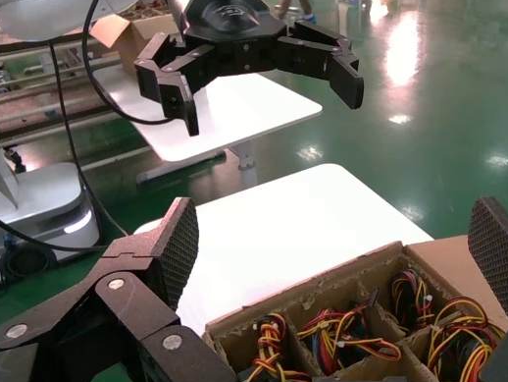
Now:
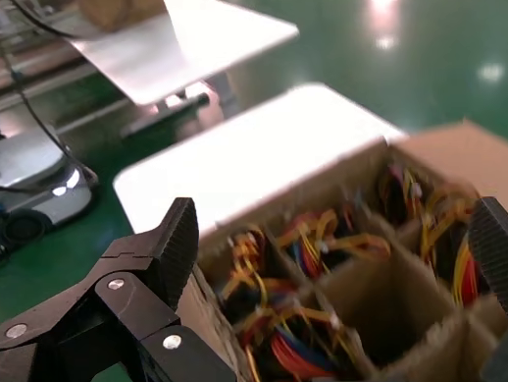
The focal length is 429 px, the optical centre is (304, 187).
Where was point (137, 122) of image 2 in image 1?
[154, 170]
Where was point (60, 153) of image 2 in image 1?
[78, 192]
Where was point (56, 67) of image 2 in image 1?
[87, 110]
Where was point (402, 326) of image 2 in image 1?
out of view
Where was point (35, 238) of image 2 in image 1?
[37, 272]
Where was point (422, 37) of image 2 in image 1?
[435, 123]
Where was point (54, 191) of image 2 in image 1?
[65, 229]
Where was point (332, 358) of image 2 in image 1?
out of view
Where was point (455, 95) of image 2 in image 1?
[463, 183]
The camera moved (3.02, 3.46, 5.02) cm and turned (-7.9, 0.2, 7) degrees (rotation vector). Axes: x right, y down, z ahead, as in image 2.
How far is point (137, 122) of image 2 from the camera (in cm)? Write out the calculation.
In image 1: (154, 170)
Lens distortion: small
Without the rotation = (154, 170) rotated by (7.9, -0.2, -7) degrees = (146, 129)
Shift in x = 146 - 137 = 9 px, too small to triangulate
Estimated depth ≈ 246.4 cm
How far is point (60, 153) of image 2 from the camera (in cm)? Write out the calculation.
In image 1: (78, 192)
Lens distortion: small
Without the rotation = (78, 192) rotated by (7.9, -0.2, -7) degrees = (74, 161)
Shift in x = 74 - 60 = 14 px
Pixels from centre = 74 - 304 = -230 px
Depth = (focal length * move right - pixels from centre * move ahead) / shift = (429 * 3.02 - (-230) * 5.02) / 14 = (1295.58 - (-1154.6)) / 14 = 2450.18 / 14 = 175.0 cm
